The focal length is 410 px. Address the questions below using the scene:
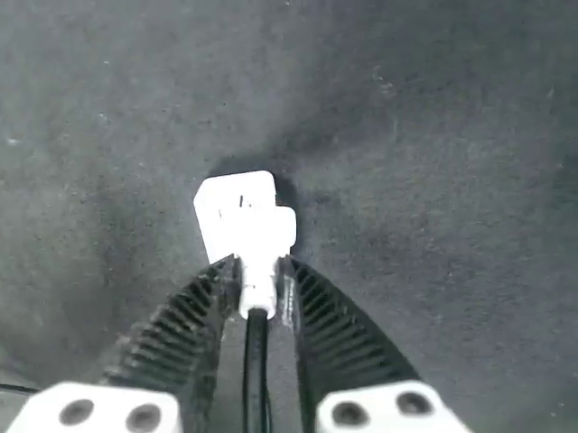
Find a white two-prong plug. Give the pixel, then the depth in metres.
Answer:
(256,286), 0.128 metres

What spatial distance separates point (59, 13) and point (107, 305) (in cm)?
13.1

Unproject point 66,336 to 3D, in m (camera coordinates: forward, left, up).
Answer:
(0.214, 0.113, -0.065)

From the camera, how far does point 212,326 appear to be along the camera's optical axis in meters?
0.101

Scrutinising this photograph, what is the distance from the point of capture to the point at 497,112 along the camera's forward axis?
0.493 feet

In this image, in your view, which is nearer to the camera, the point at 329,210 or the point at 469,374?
the point at 329,210

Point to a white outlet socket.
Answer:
[238, 213]

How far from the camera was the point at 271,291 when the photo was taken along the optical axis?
0.422ft

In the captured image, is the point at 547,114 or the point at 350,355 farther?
the point at 547,114

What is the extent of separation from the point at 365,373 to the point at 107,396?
0.050 meters

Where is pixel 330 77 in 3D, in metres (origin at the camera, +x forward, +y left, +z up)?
(0.147, -0.017, 0.048)

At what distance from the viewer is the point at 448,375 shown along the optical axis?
0.218 metres

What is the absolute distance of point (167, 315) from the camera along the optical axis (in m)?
0.101

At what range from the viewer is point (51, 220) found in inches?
7.12

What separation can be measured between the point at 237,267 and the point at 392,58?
0.292 ft

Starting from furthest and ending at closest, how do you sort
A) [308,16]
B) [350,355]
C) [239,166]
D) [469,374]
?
[469,374] → [239,166] → [308,16] → [350,355]

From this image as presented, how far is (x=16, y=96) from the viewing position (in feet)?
0.508

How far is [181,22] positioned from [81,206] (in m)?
0.089

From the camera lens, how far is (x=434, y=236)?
177 millimetres
